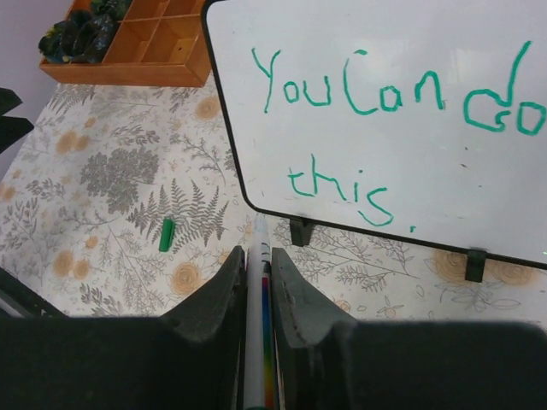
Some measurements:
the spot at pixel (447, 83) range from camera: 24.0 centimetres.
